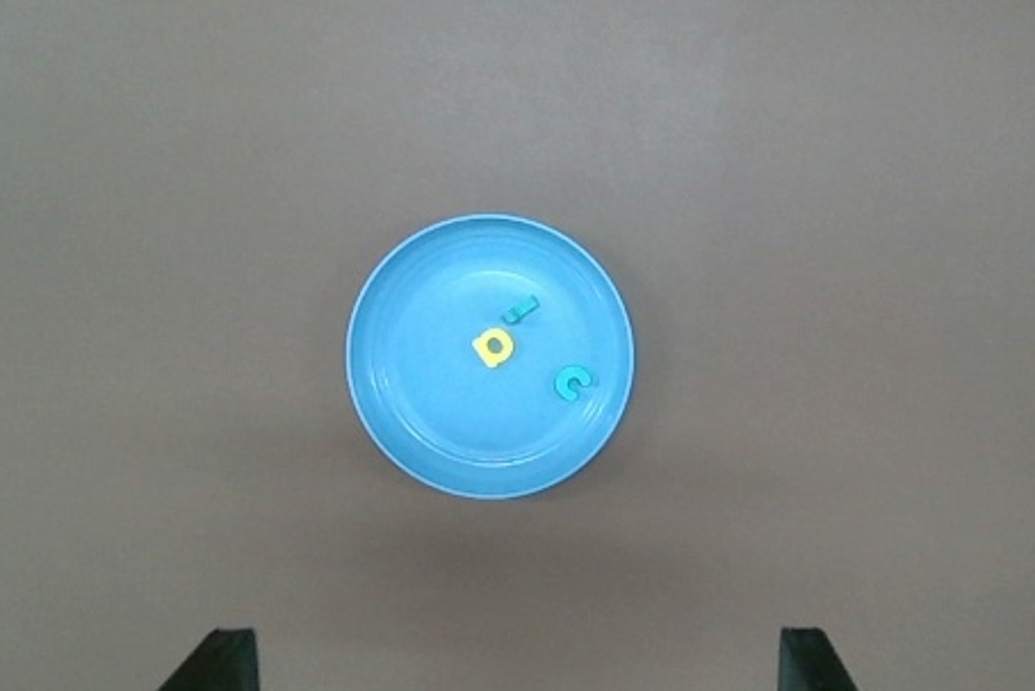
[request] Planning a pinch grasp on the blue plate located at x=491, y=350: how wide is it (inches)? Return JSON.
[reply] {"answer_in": 7.7}
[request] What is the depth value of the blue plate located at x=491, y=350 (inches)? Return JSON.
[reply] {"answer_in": 24.5}
